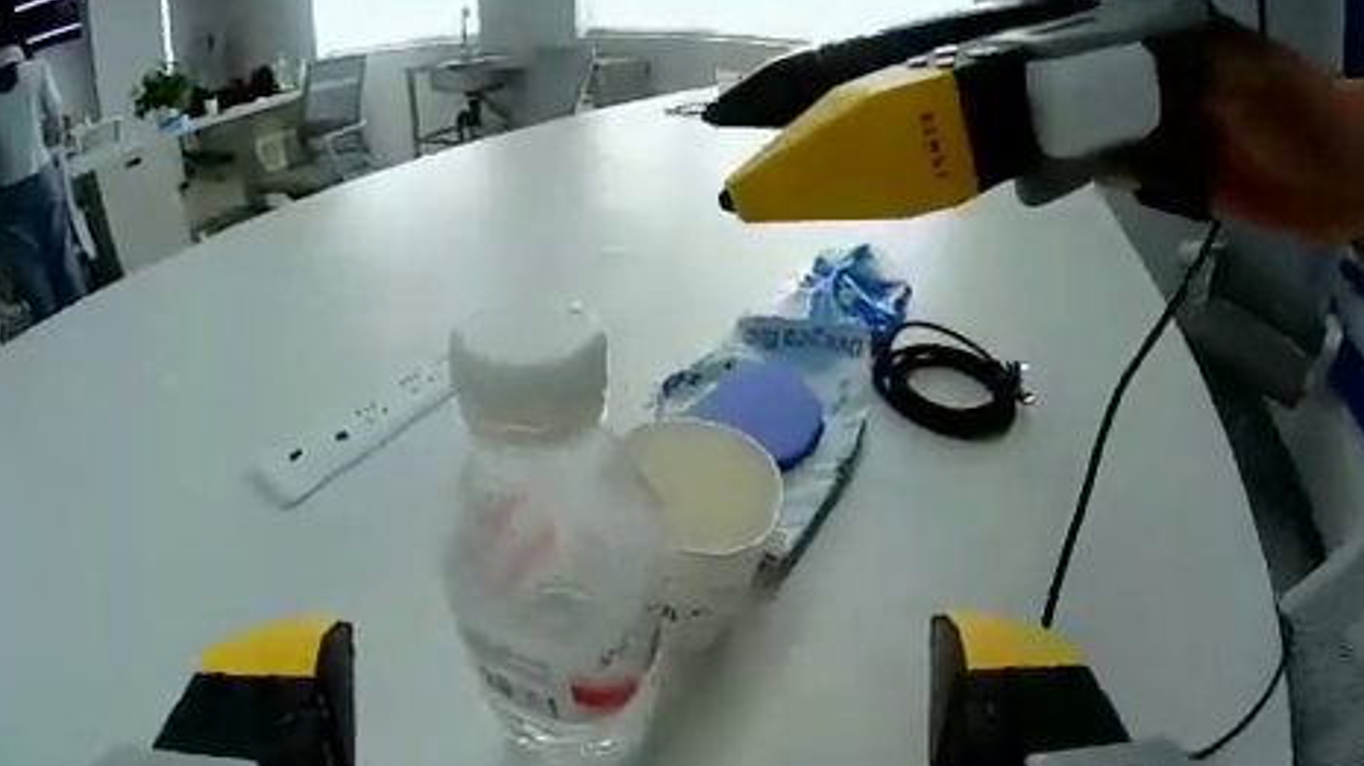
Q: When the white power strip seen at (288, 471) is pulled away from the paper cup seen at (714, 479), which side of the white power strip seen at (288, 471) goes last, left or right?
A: right
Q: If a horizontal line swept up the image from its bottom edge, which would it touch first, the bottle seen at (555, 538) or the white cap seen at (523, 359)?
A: the bottle
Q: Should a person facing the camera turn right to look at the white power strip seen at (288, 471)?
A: yes
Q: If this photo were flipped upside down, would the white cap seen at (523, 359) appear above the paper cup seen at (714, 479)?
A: no
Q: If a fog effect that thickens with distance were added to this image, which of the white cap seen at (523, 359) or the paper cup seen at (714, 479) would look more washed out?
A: the paper cup
